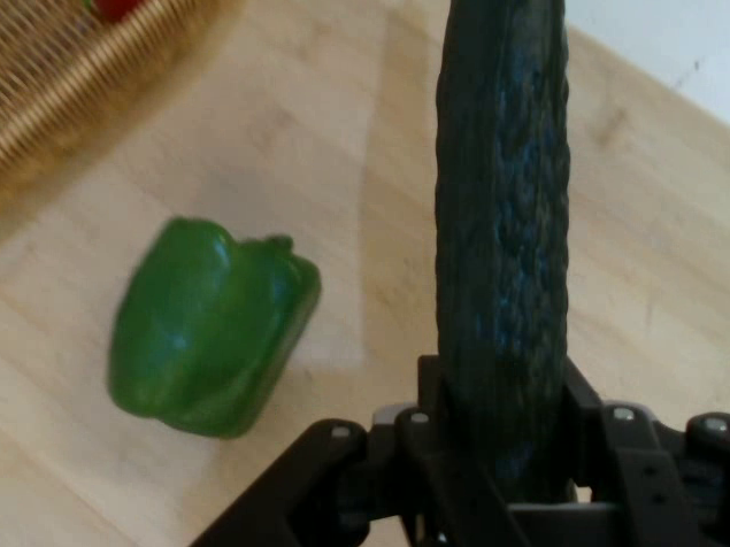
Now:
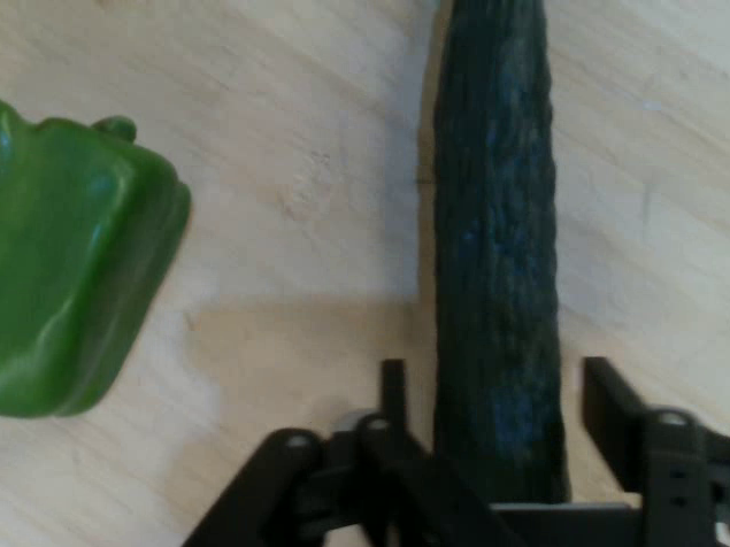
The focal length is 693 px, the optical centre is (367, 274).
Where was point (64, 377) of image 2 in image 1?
[240, 413]
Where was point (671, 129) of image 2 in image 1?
[669, 258]
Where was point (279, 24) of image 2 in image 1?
[386, 167]
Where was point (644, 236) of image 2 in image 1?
[647, 335]
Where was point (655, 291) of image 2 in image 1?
[654, 376]
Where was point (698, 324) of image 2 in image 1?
[685, 403]
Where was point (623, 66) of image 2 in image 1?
[634, 210]
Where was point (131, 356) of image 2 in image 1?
[268, 401]
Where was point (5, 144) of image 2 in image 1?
[223, 255]
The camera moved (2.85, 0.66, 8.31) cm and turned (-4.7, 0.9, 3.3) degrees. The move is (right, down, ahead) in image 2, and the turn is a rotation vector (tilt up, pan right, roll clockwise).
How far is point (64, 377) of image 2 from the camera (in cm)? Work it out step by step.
In image 1: (240, 413)
Lens distortion: small
Corrected for the turn = (240, 413) rotated by (4.7, -0.9, -3.3) degrees = (237, 362)
Disparity in x = 237 - 64 = 173 px
Pixels from centre = 237 - 367 = -130 px
Depth = (focal length * move right - pixels from centre * move ahead) / disparity = (693 * 2.85 - (-130) * 8.31) / 173 = (1975.05 - (-1080.3)) / 173 = 3055.35 / 173 = 17.7 cm
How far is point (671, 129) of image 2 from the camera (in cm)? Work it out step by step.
In image 1: (669, 258)
Lens distortion: small
Corrected for the turn = (669, 258) rotated by (4.7, -0.9, -3.3) degrees = (655, 184)
Disparity in y = 184 - 129 = 55 px
Pixels from centre = 184 - 274 = -90 px
Depth = (focal length * move down - pixels from centre * move ahead) / disparity = (693 * 0.66 - (-90) * 8.31) / 55 = (457.38 - (-747.9)) / 55 = 1205.28 / 55 = 21.9 cm
